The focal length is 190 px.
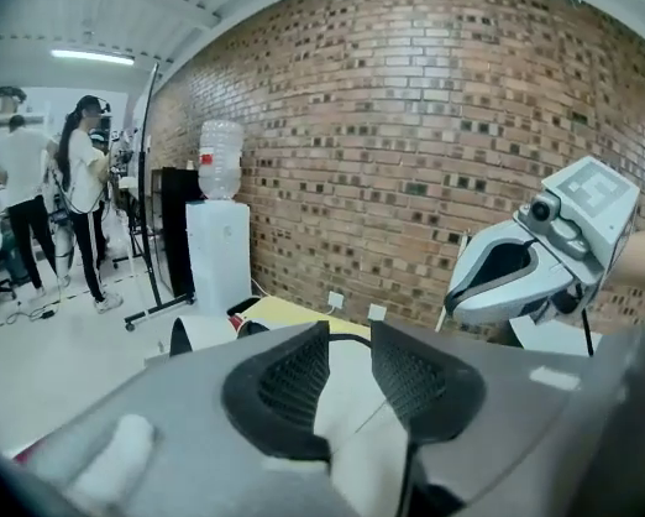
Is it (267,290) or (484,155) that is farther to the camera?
(267,290)

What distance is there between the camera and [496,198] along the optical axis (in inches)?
21.49

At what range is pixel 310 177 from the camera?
0.942m

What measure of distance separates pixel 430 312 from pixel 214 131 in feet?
4.813

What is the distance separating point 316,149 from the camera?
87.4 centimetres

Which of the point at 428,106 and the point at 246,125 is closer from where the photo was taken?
the point at 428,106

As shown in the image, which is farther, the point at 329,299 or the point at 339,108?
the point at 329,299

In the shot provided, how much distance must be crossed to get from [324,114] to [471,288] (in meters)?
1.019

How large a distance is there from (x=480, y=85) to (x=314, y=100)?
0.812 meters

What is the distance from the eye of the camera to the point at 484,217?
1.946ft

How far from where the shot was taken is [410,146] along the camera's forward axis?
0.654 meters

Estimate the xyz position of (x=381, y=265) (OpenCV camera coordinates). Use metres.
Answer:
(0.288, 0.038, 0.896)

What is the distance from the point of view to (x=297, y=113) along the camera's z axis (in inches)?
33.88

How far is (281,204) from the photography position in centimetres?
109.6

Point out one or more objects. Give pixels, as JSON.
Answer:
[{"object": "bag", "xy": [346, 408]}]

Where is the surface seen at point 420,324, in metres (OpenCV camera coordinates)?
(0.499, 0.359, 0.884)

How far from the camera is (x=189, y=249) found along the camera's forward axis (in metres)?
1.085

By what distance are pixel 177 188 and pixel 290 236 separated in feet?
3.211
